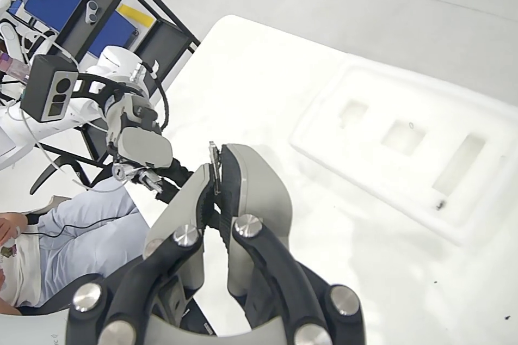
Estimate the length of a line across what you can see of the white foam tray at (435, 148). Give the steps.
Physical size: about 20.6 cm
Opposite edges: (377, 197), (445, 82)
Apparent size = sqrt((445 - 377)^2 + (197 - 82)^2) = 134 px
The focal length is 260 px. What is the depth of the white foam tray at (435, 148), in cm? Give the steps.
Distance = focal length * physical size / apparent size = 260 * 20.6 / 134 = 40.0 cm
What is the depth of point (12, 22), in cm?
219.4
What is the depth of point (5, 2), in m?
2.132
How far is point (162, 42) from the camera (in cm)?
121.7
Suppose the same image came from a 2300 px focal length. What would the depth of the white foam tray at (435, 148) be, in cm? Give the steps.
Distance = focal length * physical size / apparent size = 2300 * 20.6 / 134 = 353.6 cm
